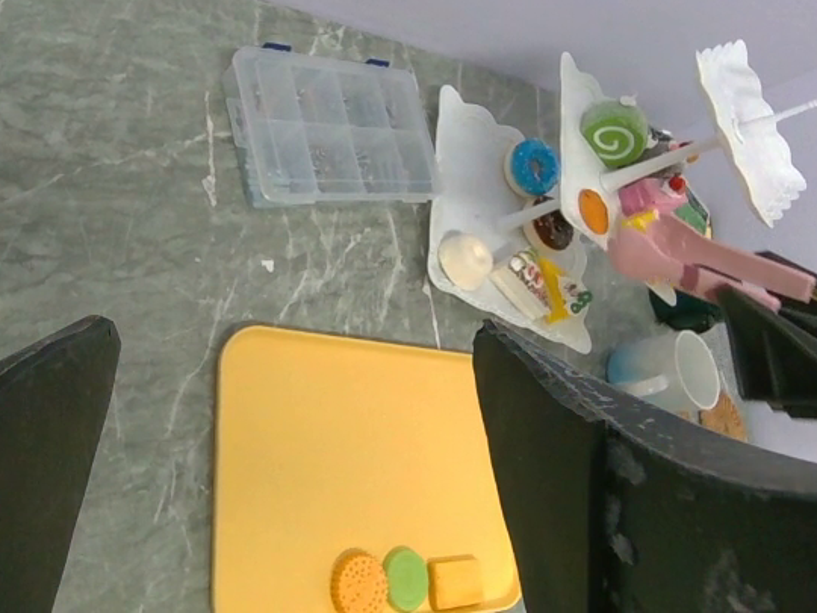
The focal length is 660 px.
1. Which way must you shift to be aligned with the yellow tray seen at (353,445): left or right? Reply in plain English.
With respect to the fingers, the yellow tray seen at (353,445) is located on the right.
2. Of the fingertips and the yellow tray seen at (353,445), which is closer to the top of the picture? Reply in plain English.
The fingertips are closer to the top edge than the yellow tray seen at (353,445).
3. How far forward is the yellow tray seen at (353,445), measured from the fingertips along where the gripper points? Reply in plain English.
In the gripper's forward direction, the gap from the tips to the yellow tray seen at (353,445) measures 13.4 centimetres.
